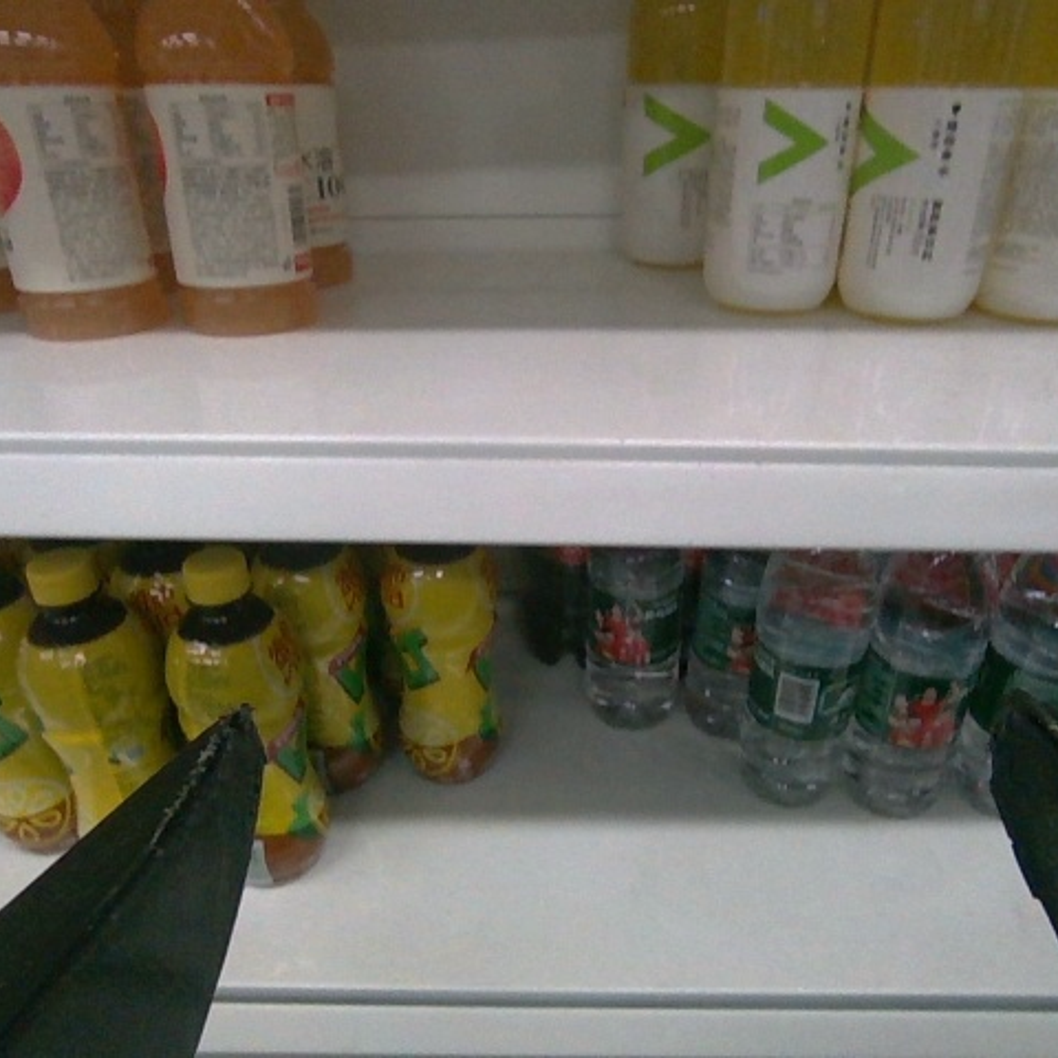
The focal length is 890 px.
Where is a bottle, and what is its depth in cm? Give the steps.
Location: (796, 54)
Edge pixels: (715, 142), (850, 161)
Size in pixels = √((850 − 715)² + (161 − 142)²) = 136 px
Real size ≈ 6.3 cm
Distance from the camera = focal length × real size ÷ size in pixels = 890 × 6.3 ÷ 136 = 41.2 cm
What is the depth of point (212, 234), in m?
0.386
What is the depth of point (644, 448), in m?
0.294
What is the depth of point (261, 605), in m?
0.445
